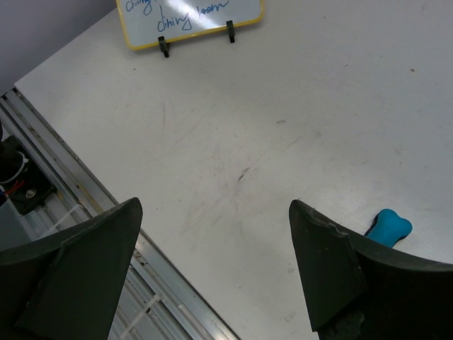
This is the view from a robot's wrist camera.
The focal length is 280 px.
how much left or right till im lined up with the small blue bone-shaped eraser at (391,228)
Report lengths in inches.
Maybe 7.9 in right.
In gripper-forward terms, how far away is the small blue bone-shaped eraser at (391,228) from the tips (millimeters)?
76 mm more.
